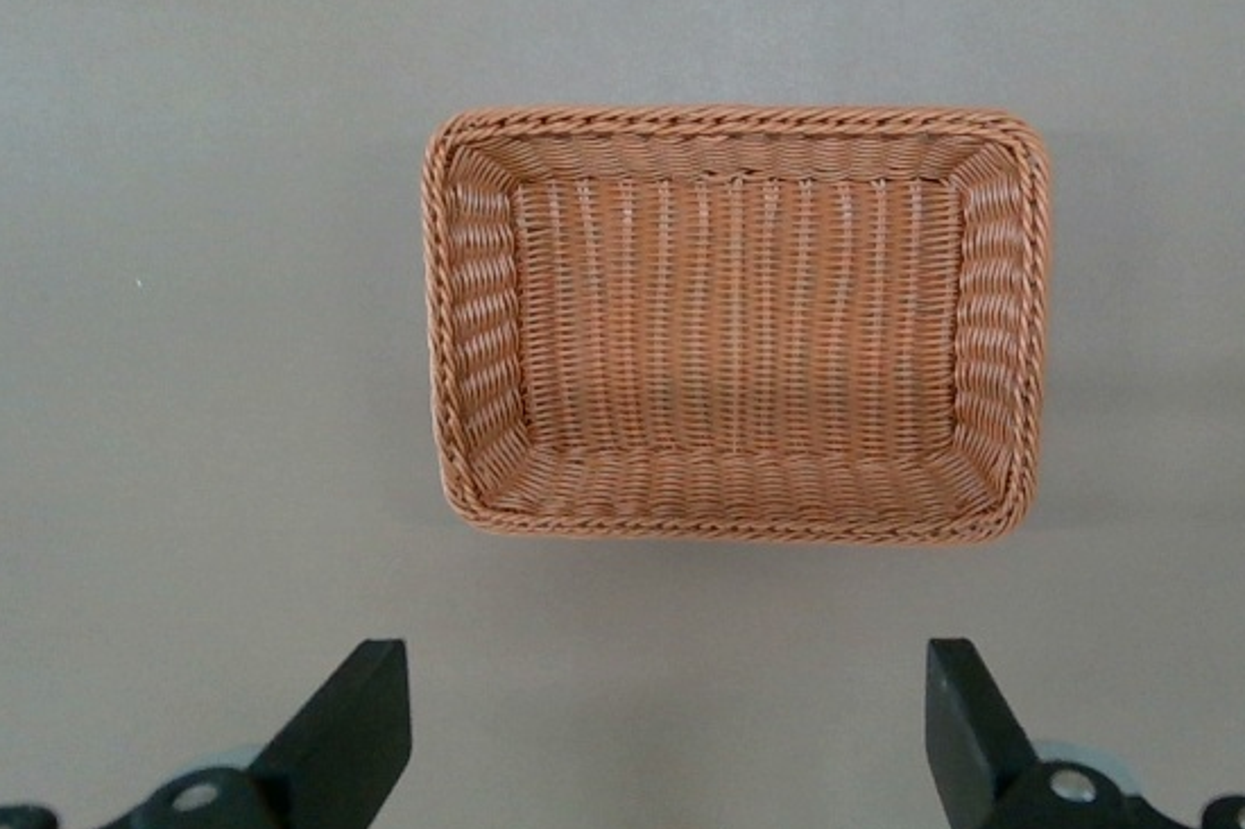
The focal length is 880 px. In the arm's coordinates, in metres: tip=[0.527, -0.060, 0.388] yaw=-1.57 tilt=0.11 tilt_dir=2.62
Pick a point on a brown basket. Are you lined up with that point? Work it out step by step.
Brown basket: at (745, 322)
Spot straight below the gripper: (743, 310)
Offset right in the picture ≈ 0.001 m
Offset up in the picture ≈ -0.008 m
Picture right, in the arm's axes = (cos(yaw), sin(yaw)) = (cos(-1.57), sin(-1.57)) = (0.001, -1.000)
Picture up, in the arm's axes = (-sin(yaw), cos(yaw)) = (1.000, 0.001)
Move = offset right · picture right + offset up · picture up = 0.001 · (0.001, -1.000) + (-0.008) · (1.000, 0.001) = (-0.008, -0.001) m
New position = tip + move = (0.527, -0.060) + (-0.008, -0.001) = (0.519, -0.061) m
Length of the move = √((-0.008)² + (-0.001)²) = 0.008 m
Lined up (within 0.02 m)? 0.008 < 0.02, so yes
